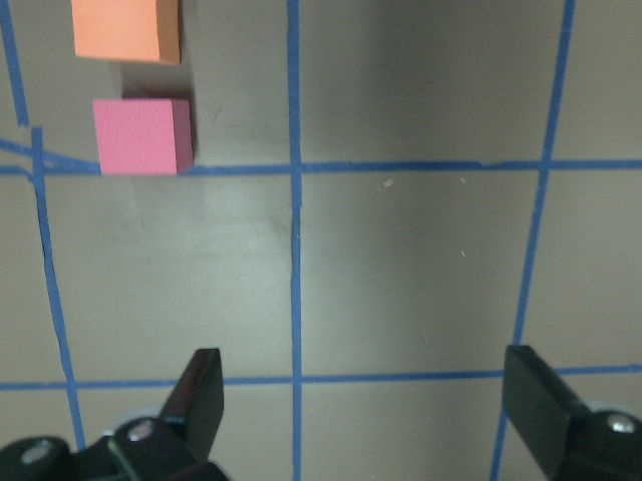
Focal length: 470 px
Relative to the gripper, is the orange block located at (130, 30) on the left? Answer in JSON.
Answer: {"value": true}
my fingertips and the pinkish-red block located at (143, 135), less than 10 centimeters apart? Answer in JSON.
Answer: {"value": false}
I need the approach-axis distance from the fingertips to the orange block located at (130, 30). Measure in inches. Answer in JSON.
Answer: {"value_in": 8.5}
